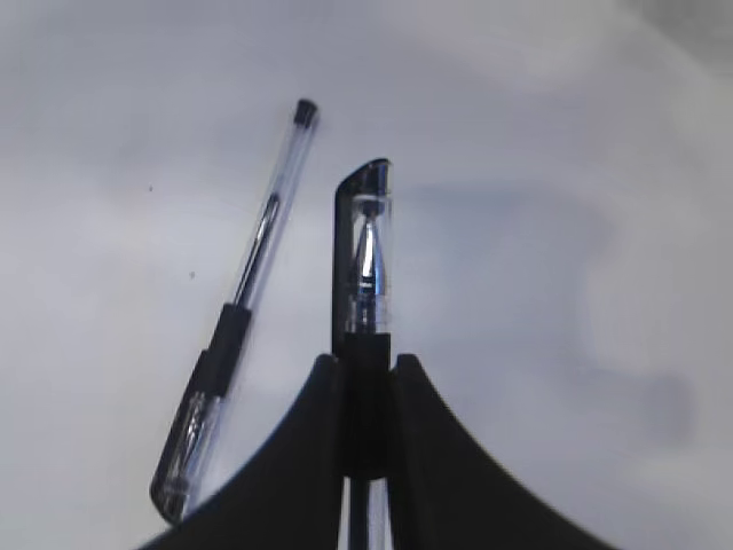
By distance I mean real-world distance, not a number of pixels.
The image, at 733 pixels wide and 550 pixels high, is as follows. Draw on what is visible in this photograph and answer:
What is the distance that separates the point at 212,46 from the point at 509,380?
0.571 feet

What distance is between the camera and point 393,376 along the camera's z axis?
0.342 feet

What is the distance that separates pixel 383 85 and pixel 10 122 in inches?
5.60

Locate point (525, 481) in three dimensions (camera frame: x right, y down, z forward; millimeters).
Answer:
(53, 78, 193)

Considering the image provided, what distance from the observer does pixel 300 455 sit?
79mm

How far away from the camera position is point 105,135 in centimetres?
21.3

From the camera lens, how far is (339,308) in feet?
0.377

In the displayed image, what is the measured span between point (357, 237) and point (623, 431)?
5.65 inches

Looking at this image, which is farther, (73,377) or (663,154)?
(663,154)

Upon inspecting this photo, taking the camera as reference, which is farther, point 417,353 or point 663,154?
point 663,154

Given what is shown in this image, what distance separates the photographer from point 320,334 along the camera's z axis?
0.200 metres

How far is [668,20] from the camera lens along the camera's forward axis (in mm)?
258

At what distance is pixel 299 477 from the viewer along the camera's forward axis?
74 millimetres

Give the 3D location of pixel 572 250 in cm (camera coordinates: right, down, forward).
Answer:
(7.9, -0.1, 22.0)

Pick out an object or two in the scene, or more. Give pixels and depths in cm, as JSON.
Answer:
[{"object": "black cap", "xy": [364, 246], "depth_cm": 11.5}]

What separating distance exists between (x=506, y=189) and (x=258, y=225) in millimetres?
98

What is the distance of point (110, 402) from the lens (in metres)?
0.187

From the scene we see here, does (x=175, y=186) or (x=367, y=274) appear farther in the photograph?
(x=175, y=186)
